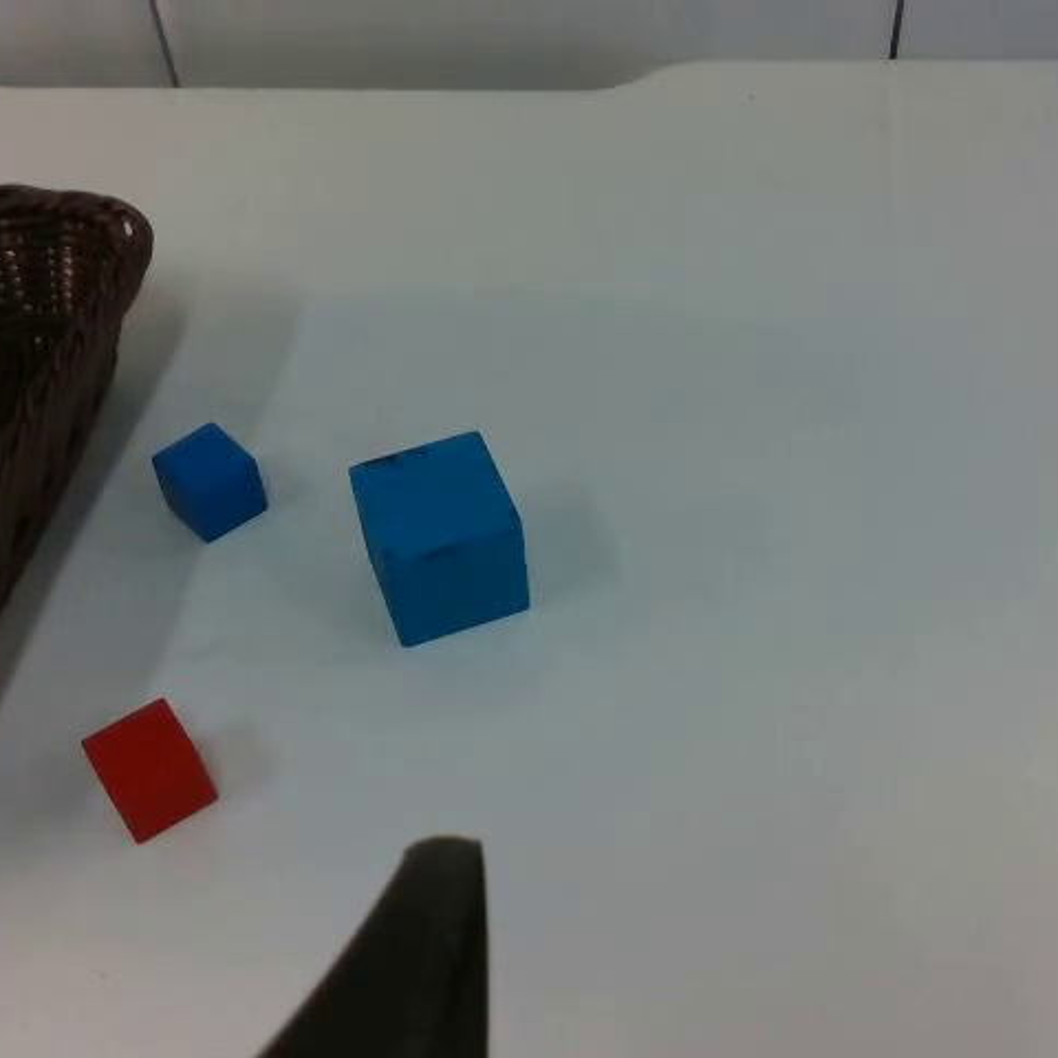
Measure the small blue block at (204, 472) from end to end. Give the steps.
True span: about 4.0 cm
Edges: (183, 436), (236, 525)
Span in pixels = sqrt((236 - 183)^2 + (525 - 436)^2) = 104 px
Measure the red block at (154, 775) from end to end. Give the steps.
True span: about 3.9 cm
Edges: (121, 719), (182, 822)
Span in pixels = sqrt((182 - 121)^2 + (822 - 719)^2) = 120 px
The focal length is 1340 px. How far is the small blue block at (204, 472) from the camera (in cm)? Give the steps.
Distance from the camera = focal length * true span / span in pixels = 1340 * 4.0 / 104 = 51.5 cm
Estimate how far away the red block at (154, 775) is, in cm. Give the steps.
Distance from the camera = focal length * true span / span in pixels = 1340 * 3.9 / 120 = 43.5 cm
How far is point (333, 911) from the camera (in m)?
0.423
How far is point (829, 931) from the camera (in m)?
0.409
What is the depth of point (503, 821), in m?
0.440
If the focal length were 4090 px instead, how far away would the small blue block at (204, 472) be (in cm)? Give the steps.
Distance from the camera = focal length * true span / span in pixels = 4090 * 4.0 / 104 = 157.3 cm
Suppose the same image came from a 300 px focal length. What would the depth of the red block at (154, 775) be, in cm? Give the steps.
Distance from the camera = focal length * true span / span in pixels = 300 * 3.9 / 120 = 9.8 cm
